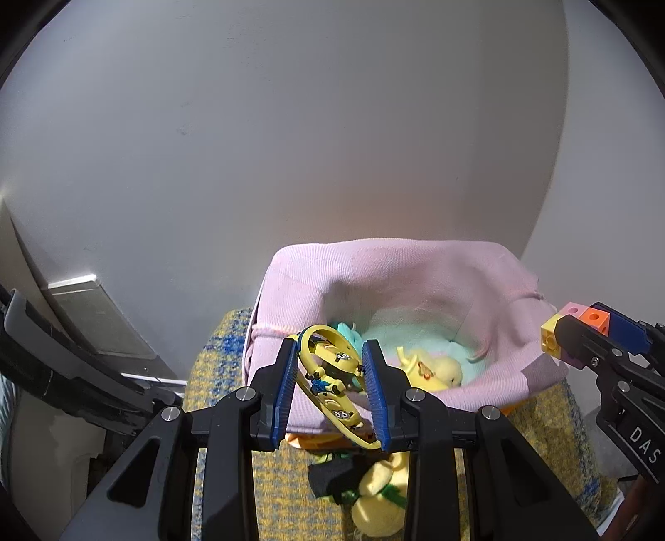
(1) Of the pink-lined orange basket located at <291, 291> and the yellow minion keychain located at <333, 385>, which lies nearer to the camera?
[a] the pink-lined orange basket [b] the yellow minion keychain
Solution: [b] the yellow minion keychain
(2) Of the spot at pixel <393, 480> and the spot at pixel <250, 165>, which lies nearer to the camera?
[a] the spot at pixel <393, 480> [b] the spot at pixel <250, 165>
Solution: [a] the spot at pixel <393, 480>
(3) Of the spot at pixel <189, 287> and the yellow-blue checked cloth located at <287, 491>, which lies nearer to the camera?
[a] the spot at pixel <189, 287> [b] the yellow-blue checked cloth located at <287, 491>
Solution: [b] the yellow-blue checked cloth located at <287, 491>
